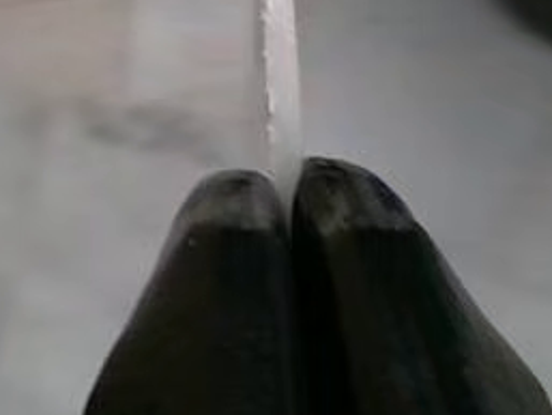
**Question:** camera to the surface at (3, 250) distance pls
**Answer:** about 13.6 centimetres

**Question:** depth of the surface at (404, 50)
**Answer:** about 76.9 centimetres

**Question:** From the camera, how far is the surface at (132, 31)?
**Answer:** about 13.8 centimetres

**Question:** Kindly provide the distance between the surface at (385, 216) and the surface at (3, 250).
**Answer:** about 7.8 centimetres

**Question:** How far does the camera sit from the surface at (138, 342)?
**Answer:** about 6.6 centimetres

**Question:** Find the distance between the surface at (132, 31) and the surface at (179, 244).
**Answer:** about 7.3 centimetres

